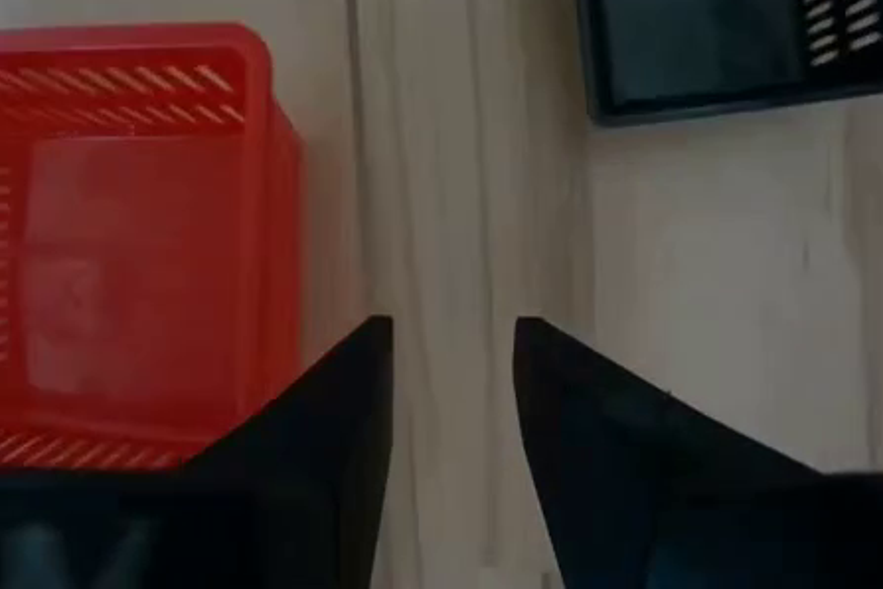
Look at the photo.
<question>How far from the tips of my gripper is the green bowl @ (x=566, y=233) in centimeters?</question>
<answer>I don't see a green bowl.</answer>
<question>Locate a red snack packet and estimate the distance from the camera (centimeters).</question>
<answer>There isn't a red snack packet in this view.</answer>
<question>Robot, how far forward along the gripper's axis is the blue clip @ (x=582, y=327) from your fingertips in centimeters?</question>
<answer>I can't answer that: there isn't a blue clip in the photo.</answer>
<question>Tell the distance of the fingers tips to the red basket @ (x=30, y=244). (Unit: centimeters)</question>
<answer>28.9 cm</answer>
